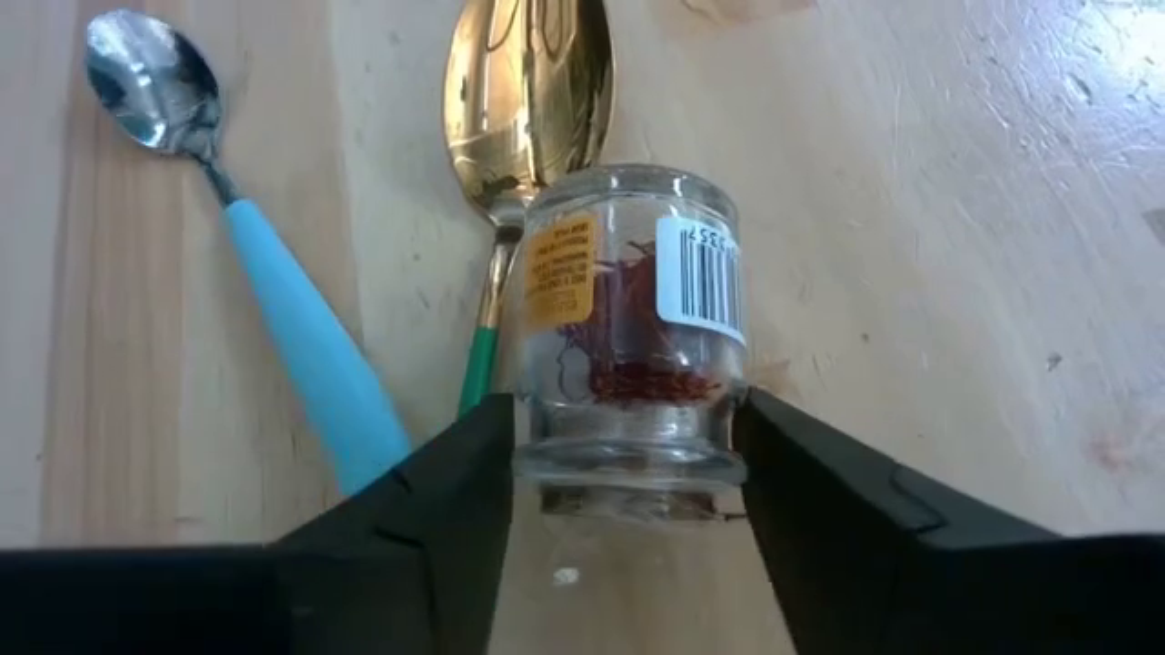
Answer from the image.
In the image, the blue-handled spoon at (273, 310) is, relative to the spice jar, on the left.
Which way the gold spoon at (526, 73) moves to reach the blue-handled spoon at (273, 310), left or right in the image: left.
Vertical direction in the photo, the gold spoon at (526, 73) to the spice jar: down.
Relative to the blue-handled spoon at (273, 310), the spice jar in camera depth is closer.
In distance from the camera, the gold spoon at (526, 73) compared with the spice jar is farther.
